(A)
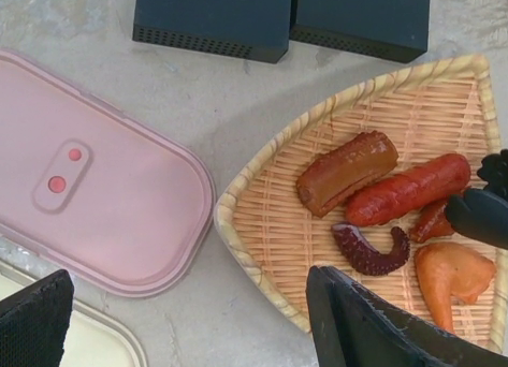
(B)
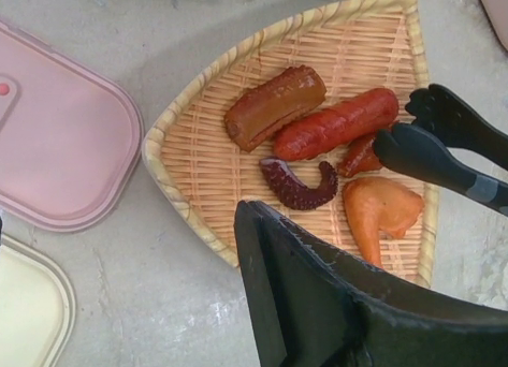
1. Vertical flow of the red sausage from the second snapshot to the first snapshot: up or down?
down
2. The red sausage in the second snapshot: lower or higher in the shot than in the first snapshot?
higher
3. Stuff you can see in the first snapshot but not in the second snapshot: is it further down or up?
up
